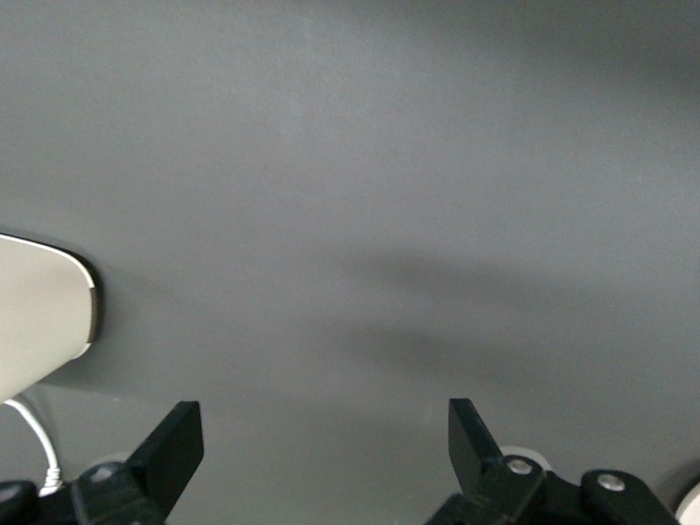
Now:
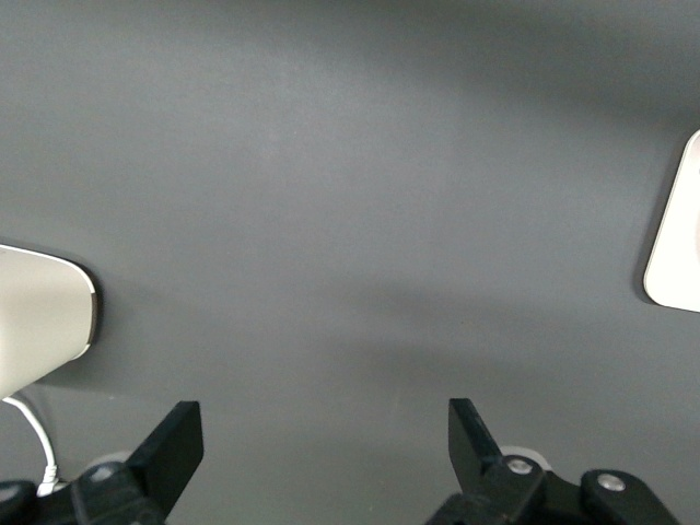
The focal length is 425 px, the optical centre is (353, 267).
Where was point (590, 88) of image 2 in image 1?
[681, 52]
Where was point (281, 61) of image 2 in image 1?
[306, 19]
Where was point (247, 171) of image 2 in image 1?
[265, 150]
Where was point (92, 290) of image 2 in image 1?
[91, 284]
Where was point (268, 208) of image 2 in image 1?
[289, 194]
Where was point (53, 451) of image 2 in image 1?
[55, 453]
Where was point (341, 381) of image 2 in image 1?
[368, 388]
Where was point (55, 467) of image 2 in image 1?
[58, 470]
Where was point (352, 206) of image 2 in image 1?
[386, 193]
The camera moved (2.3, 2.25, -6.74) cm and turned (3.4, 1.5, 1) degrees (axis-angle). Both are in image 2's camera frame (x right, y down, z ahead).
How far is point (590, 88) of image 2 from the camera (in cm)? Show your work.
Same point in image 1: (681, 52)
Lens distortion: small
Corrected for the turn = (681, 52) rotated by (-3.4, -1.5, -1) degrees = (652, 81)
Disparity in x = 652 - 590 = 62 px
Pixels from centre = 652 - 353 = 299 px
Depth = (focal length × move right - pixels from centre × move ahead) / disparity = (425 × 2.3 - 299 × (-6.74)) / 62 = (977.5 - (-2015.26)) / 62 = 2992.76 / 62 = 48.3 cm
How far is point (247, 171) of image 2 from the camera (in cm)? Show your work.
Same point in image 1: (265, 150)
Lens distortion: small
Corrected for the turn = (265, 150) rotated by (-3.4, -1.5, -1) degrees = (253, 178)
Disparity in y = 178 - 171 = 7 px, too small to triangulate
Estimated depth ≈ 51.4 cm
